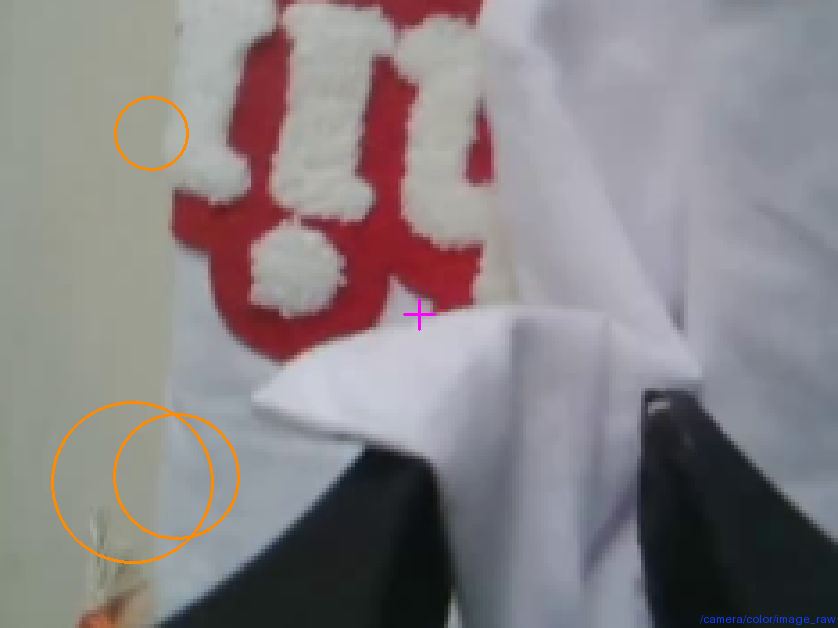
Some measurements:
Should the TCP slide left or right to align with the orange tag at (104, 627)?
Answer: Left
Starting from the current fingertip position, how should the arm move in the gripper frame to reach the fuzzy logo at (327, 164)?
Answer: Left by 1.8 inches / up by 0.6 inches / forward by 3.2 inches
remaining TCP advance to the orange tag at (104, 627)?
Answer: 3.7 inches
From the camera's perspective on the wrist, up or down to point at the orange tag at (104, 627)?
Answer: Down
